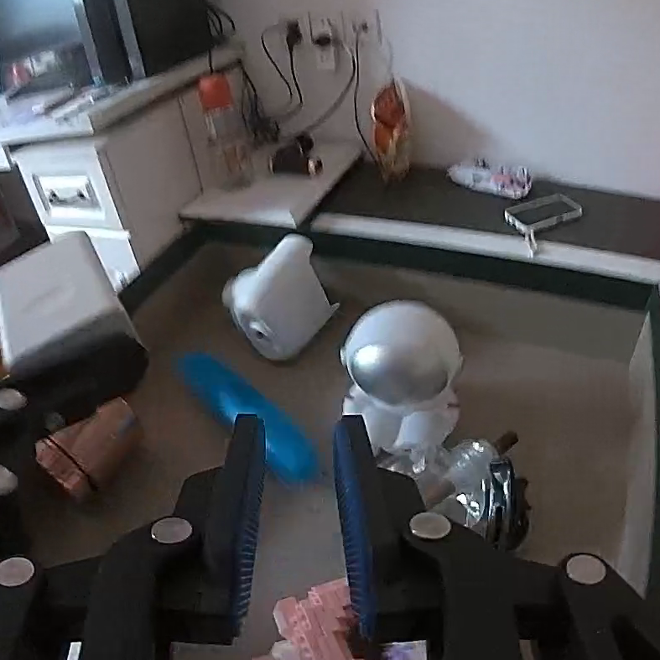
(1) Of right or left, which half of the picture lacks the part of the dark tray @ (654, 399)?
Solution: left
(2) If a grasp were aimed at the exact centre of this view, on which side of the gripper would the dark tray @ (654, 399) be, right or left?
Solution: right
